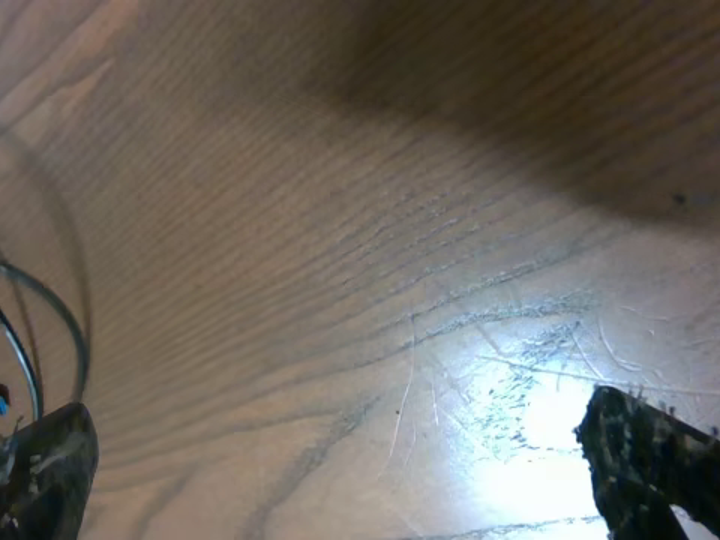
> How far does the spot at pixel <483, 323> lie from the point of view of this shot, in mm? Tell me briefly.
The z-distance from the camera to the spot at pixel <483, 323> is 172 millimeters.
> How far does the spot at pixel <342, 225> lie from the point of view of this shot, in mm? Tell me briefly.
The z-distance from the camera to the spot at pixel <342, 225> is 181 millimeters.
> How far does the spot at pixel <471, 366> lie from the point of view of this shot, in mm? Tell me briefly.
The z-distance from the camera to the spot at pixel <471, 366> is 176 millimeters.
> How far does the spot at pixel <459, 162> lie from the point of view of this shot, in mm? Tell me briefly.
The z-distance from the camera to the spot at pixel <459, 162> is 162 millimeters.
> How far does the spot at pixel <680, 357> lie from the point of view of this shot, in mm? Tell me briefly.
The z-distance from the camera to the spot at pixel <680, 357> is 153 millimeters.
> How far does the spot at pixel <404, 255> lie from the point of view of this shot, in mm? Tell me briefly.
The z-distance from the camera to the spot at pixel <404, 255> is 176 millimeters.
